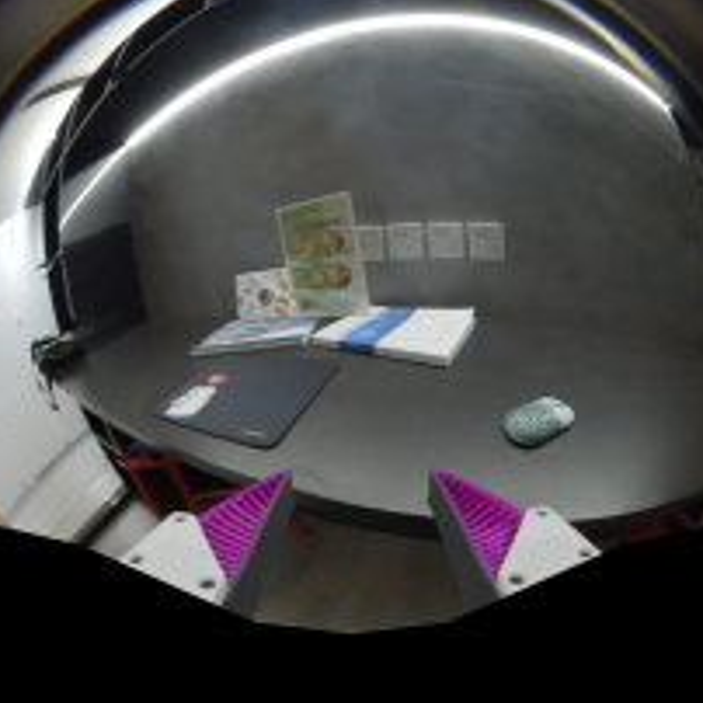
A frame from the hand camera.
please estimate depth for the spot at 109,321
around 105 centimeters
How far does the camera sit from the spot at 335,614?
around 77 centimeters
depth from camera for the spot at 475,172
around 59 centimeters
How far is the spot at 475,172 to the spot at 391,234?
around 27 centimeters
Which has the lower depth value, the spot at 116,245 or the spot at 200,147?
the spot at 200,147
